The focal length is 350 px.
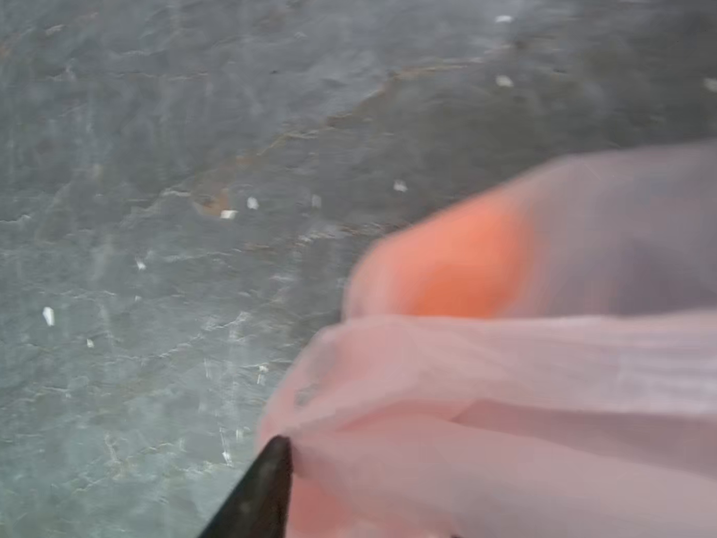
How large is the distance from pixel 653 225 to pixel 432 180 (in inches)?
3.28

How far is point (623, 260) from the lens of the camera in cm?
12.6

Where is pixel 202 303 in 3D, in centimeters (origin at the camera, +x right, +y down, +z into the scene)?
(-7.9, 1.6, 18.0)

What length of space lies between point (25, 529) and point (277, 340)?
19.6 centimetres

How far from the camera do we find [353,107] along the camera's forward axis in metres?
0.159

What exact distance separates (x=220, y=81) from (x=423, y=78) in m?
0.103

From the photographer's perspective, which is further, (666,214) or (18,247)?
(18,247)

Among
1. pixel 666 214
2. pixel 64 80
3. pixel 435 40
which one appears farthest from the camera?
pixel 64 80

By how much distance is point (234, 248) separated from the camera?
0.175 metres

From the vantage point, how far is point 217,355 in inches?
7.01

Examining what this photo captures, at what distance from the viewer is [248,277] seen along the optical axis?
0.173 metres

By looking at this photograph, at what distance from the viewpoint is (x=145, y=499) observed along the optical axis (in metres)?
0.190

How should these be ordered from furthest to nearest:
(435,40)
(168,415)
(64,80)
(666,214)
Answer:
(64,80) → (168,415) → (435,40) → (666,214)

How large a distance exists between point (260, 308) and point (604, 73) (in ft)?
0.571

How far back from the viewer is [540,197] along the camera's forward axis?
136 millimetres

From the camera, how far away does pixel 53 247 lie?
8.18 inches

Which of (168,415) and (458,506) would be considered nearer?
(458,506)

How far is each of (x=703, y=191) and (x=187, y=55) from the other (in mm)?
238

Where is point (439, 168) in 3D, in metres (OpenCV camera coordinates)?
(0.035, -0.041, 0.149)

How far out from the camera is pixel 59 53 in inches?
8.18

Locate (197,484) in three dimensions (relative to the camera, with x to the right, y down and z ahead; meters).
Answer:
(-0.082, 0.103, 0.181)

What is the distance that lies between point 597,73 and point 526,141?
3.5cm
